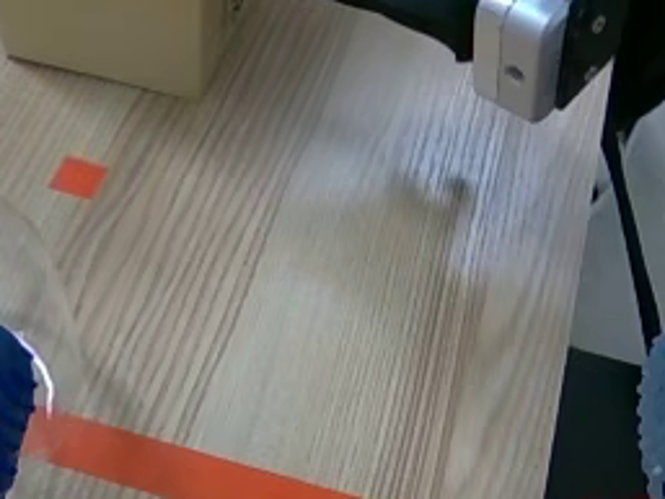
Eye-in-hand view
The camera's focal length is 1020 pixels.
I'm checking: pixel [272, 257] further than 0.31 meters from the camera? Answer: Yes.
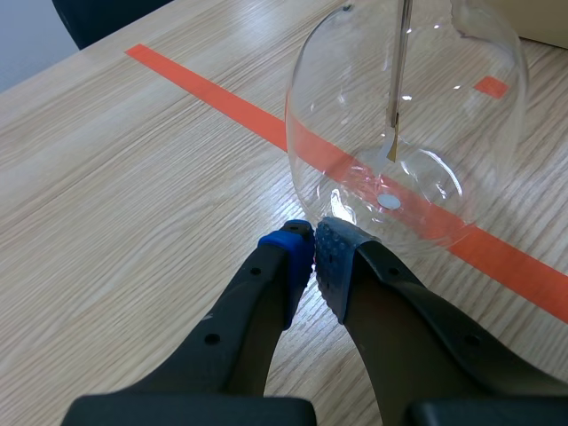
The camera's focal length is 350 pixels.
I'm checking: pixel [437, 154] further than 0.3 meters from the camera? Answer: No.
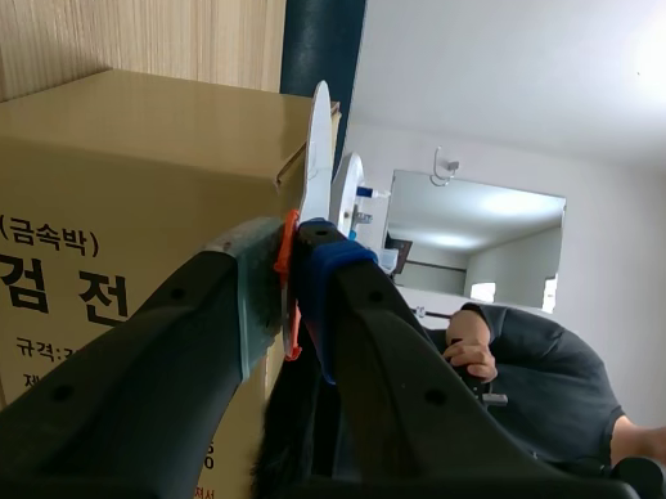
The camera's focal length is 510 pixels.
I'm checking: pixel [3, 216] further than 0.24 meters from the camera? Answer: No.
